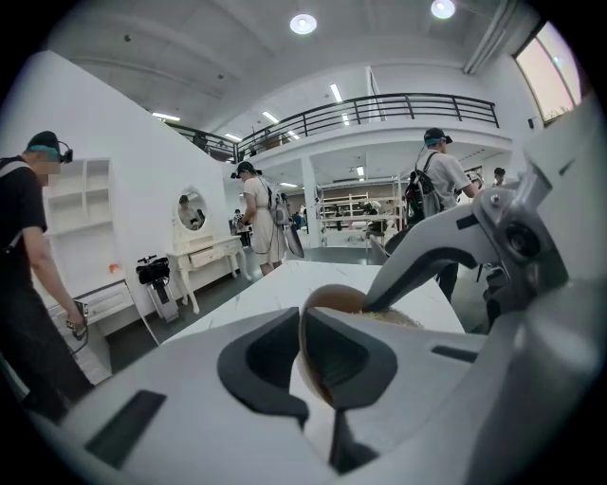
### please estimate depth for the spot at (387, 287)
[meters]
0.093 m.

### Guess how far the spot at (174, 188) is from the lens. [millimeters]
1406 mm.

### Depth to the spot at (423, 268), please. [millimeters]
75 mm.

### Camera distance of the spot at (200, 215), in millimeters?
1832 mm.

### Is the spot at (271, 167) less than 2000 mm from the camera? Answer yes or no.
No.

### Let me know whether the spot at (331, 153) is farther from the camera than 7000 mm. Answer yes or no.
No.

